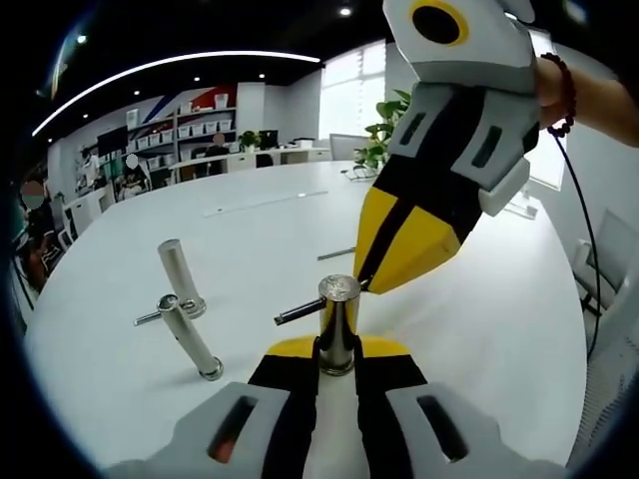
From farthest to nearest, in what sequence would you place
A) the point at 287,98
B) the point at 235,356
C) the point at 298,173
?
1. the point at 287,98
2. the point at 298,173
3. the point at 235,356

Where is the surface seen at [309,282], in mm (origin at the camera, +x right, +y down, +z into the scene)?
(-22, 38, 197)

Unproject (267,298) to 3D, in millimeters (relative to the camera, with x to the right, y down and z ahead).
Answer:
(-57, 49, 175)

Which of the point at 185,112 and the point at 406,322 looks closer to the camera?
the point at 406,322

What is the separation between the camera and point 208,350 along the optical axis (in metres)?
0.10

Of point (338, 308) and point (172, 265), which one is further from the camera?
point (172, 265)

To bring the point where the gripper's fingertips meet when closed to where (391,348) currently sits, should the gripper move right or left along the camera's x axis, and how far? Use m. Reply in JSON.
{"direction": "right", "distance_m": 0.024}

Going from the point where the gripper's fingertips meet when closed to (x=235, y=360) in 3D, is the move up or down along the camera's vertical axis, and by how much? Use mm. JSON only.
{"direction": "down", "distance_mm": 21}

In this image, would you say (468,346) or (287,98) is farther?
(287,98)

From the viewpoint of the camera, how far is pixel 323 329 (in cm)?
9.6

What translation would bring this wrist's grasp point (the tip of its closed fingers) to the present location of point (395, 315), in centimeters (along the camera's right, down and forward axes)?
(4.9, 0.1, 4.5)

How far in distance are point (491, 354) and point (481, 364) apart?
1.6 centimetres

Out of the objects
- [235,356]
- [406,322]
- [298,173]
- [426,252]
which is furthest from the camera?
[298,173]

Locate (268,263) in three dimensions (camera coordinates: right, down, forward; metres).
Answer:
(-0.070, 0.023, 0.223)

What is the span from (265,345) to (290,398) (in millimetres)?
85

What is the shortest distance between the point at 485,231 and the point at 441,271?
8.78 inches

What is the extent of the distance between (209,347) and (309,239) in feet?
0.62

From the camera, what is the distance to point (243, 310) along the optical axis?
0.16 meters

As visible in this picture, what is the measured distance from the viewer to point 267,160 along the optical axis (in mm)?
3728

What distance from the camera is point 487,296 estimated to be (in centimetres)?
17.4

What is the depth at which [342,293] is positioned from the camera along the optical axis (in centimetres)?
9.2

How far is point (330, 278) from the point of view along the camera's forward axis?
99mm

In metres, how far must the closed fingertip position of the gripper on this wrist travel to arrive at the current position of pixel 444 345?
0.09

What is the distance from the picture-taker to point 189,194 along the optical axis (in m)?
0.53

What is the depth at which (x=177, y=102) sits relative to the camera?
320.6 cm

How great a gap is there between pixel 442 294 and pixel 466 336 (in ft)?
0.18

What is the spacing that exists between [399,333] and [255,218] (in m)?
0.29
